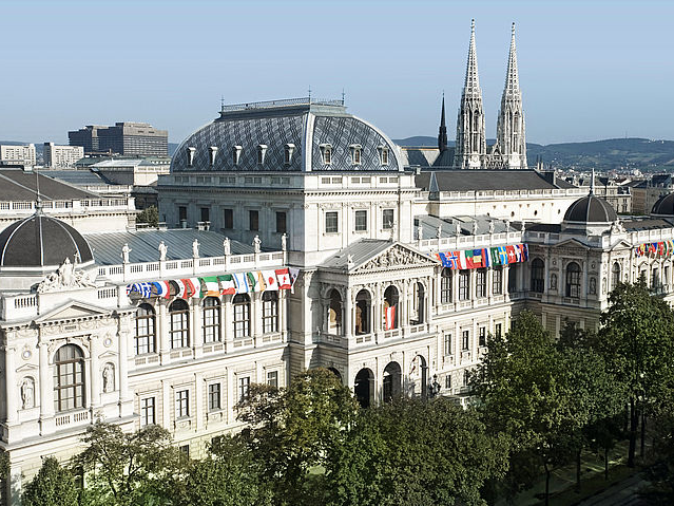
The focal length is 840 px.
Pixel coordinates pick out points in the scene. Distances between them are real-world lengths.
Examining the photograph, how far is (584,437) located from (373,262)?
22.2 metres

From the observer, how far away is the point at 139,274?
63071 mm

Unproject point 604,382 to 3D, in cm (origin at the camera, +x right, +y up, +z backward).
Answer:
(1956, -947, -6115)

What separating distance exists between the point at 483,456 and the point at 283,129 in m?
37.6

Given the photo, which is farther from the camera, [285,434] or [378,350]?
[378,350]

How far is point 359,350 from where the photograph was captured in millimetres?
69791

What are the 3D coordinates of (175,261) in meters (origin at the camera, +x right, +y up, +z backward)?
(-12.39, -0.65, -64.84)

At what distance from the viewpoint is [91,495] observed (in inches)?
1723

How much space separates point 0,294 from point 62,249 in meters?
4.72

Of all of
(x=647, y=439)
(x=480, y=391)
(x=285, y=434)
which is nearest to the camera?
(x=285, y=434)

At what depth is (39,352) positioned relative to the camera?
168 ft

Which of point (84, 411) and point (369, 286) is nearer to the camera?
point (84, 411)

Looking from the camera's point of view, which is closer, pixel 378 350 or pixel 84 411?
pixel 84 411

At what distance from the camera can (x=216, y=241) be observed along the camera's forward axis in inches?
2943

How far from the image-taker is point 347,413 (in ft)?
173

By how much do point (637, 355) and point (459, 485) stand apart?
2462 centimetres

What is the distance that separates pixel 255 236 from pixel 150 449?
30.4 meters

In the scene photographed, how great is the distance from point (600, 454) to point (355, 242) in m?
27.2

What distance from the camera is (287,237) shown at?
72770 millimetres

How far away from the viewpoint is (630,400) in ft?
214

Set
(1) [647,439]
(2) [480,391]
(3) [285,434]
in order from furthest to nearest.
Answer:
(1) [647,439] → (2) [480,391] → (3) [285,434]

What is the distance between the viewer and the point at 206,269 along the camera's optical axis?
6675cm

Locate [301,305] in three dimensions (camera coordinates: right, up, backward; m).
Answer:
(-3.04, -4.47, -71.44)
